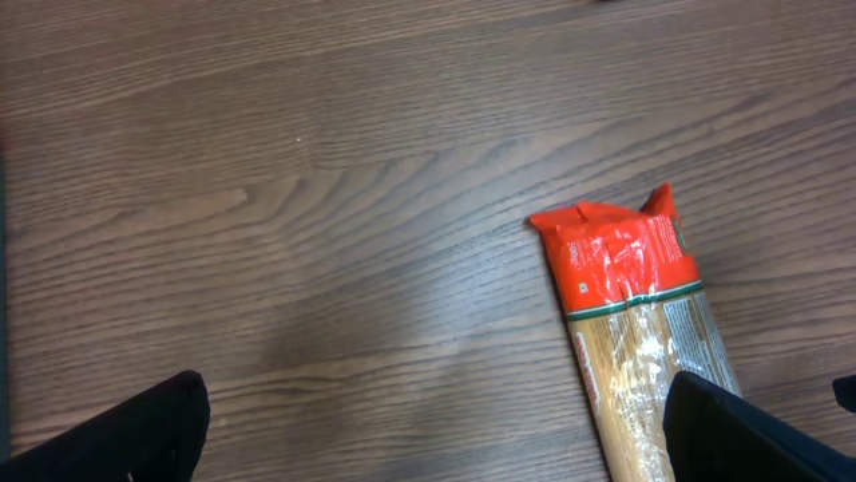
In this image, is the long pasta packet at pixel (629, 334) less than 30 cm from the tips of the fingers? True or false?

True

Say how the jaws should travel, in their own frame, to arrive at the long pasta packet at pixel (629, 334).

11.6 cm to the right, then 8.5 cm down, then 13.0 cm forward

